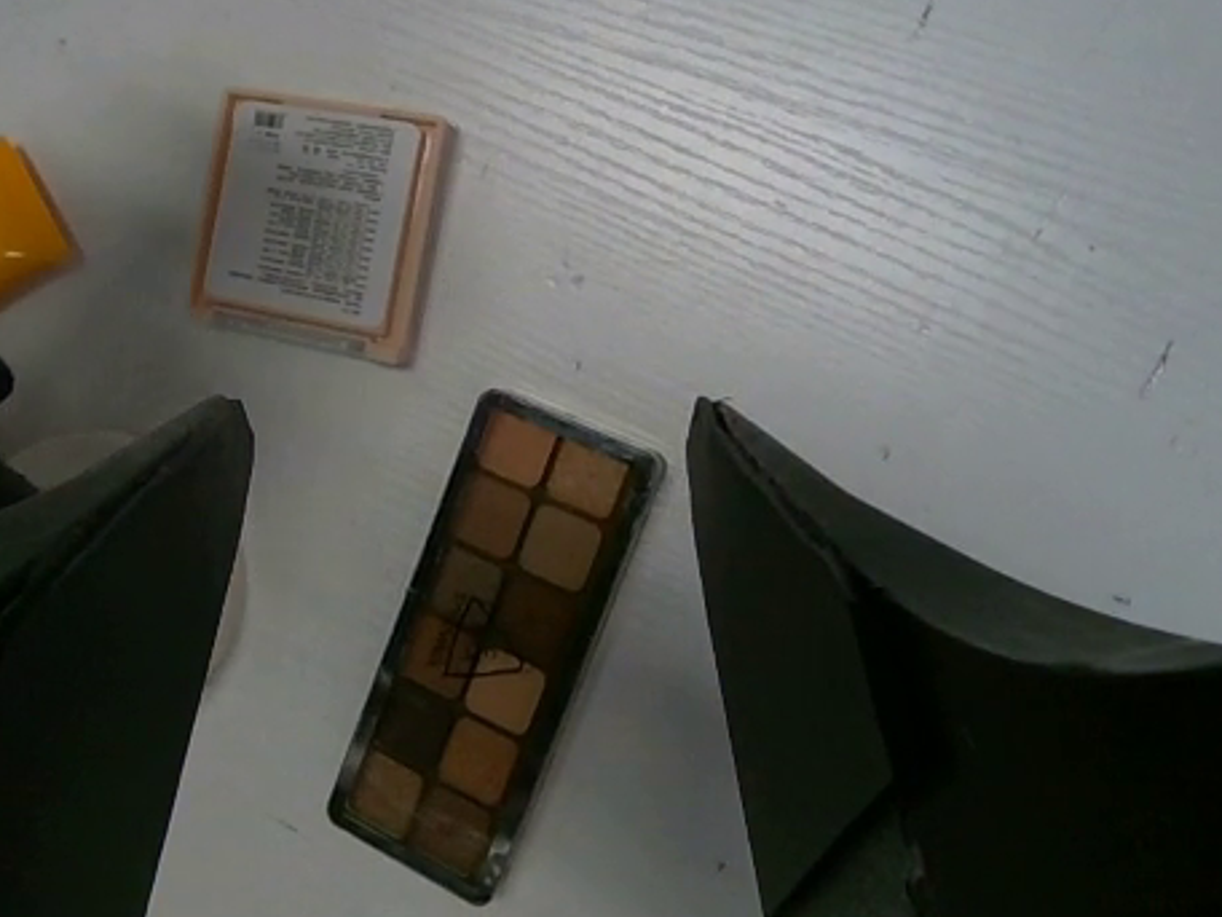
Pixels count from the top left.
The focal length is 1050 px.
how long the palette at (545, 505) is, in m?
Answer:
0.130 meters
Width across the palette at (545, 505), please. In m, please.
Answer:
0.052 meters
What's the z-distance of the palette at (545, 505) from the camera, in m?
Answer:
0.281 meters
